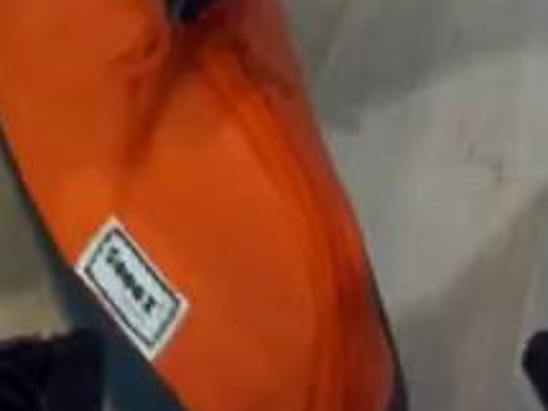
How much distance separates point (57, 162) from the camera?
26.8cm

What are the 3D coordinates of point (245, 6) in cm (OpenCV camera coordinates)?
(-0.8, -5.3, 25.6)

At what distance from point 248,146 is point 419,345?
0.107 m

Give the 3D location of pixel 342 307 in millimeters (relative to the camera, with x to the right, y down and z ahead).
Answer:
(15, 23, 214)

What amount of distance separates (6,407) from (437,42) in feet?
0.995

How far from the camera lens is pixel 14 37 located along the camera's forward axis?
0.284 meters

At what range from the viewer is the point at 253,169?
220mm

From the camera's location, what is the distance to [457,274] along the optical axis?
0.319m

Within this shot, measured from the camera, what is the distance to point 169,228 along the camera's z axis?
0.236m

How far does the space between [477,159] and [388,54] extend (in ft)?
0.211

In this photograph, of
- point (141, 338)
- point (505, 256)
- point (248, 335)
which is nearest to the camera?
point (248, 335)

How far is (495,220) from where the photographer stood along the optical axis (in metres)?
0.337

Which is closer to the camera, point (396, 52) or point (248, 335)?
point (248, 335)

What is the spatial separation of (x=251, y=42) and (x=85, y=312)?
93 millimetres

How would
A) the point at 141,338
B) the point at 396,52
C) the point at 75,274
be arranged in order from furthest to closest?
the point at 396,52 → the point at 75,274 → the point at 141,338

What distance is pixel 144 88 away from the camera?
236 millimetres

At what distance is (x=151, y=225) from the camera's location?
0.241 metres

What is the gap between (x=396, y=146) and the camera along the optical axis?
0.359 meters

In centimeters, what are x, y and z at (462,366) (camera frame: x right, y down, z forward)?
(5.6, 4.9, 29.4)

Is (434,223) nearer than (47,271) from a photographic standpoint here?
No

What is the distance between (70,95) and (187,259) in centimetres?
6.4

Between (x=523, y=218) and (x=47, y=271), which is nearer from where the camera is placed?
(x=47, y=271)

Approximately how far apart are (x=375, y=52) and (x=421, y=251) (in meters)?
0.106
